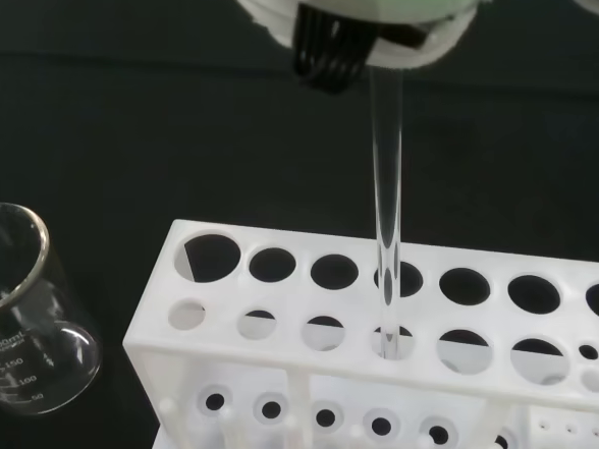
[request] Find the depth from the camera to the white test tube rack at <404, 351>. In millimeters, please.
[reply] About 256 millimeters.
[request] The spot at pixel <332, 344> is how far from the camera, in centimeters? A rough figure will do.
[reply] About 34 centimeters.
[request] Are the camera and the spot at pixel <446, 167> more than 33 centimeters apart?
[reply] Yes.
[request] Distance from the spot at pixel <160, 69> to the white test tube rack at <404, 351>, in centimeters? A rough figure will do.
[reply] About 37 centimeters.
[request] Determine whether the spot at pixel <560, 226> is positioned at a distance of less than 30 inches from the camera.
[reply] Yes.
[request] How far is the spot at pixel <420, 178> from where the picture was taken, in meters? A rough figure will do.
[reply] About 0.44 meters.
